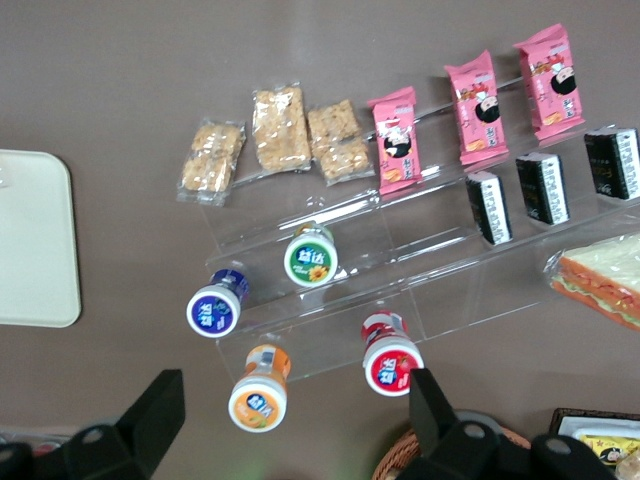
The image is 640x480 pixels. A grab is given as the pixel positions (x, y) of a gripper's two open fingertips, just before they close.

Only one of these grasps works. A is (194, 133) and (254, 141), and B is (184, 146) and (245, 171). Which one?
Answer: B

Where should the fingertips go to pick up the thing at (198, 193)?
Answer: [[180, 162], [241, 175]]

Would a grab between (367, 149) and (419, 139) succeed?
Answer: Yes

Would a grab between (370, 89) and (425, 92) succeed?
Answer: No

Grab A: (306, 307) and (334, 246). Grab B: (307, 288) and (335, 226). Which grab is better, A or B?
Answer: B

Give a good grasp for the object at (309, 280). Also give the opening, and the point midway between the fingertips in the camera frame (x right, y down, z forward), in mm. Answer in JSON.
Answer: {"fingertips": [[278, 249], [345, 260]], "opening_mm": 75, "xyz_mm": [-13, 16, 427]}

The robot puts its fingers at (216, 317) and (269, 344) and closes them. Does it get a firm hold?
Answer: No

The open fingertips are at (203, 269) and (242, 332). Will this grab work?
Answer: Yes

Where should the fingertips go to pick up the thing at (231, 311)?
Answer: [[191, 284], [247, 321]]

